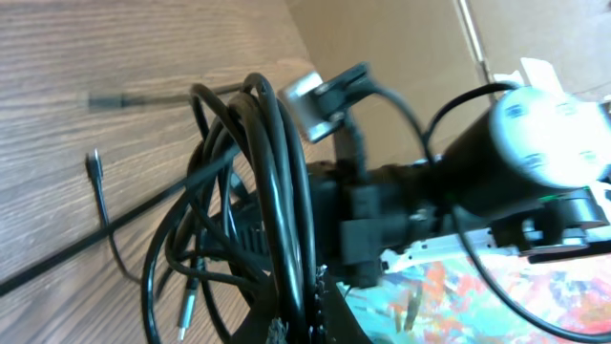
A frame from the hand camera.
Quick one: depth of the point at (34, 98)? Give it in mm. 297
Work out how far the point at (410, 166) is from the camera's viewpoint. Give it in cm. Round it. 22
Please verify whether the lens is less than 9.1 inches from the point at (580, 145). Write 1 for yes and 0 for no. 1
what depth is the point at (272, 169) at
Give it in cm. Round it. 8
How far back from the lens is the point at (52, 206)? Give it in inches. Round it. 11
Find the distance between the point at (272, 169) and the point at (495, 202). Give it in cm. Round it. 15
